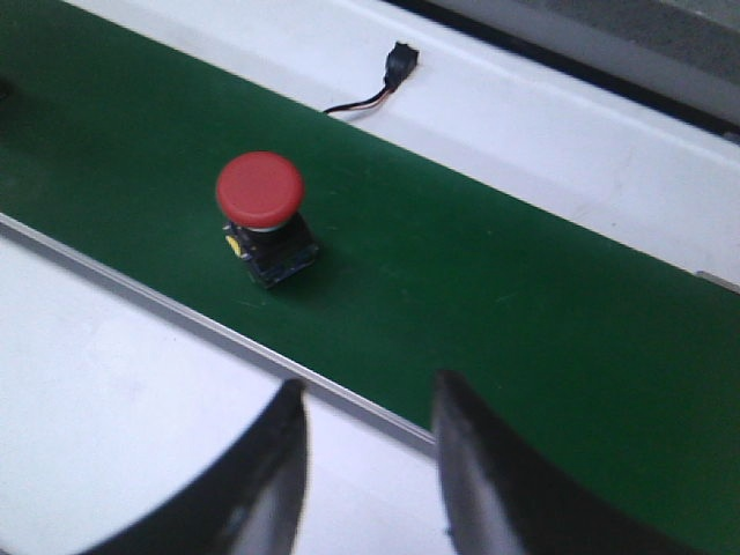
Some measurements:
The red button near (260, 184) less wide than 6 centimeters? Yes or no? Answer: yes
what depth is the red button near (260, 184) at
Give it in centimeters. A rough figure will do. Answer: 23
